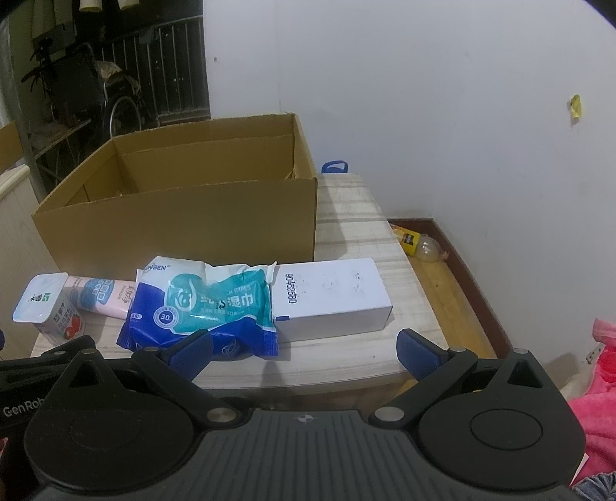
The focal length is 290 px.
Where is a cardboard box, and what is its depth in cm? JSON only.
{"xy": [181, 224], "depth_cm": 23.1}
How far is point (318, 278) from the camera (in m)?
0.247
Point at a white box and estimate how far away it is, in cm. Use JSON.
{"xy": [331, 301], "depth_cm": 22.9}
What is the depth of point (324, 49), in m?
0.659
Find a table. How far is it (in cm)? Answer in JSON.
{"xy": [365, 231], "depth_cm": 34.2}
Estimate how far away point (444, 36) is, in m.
0.602
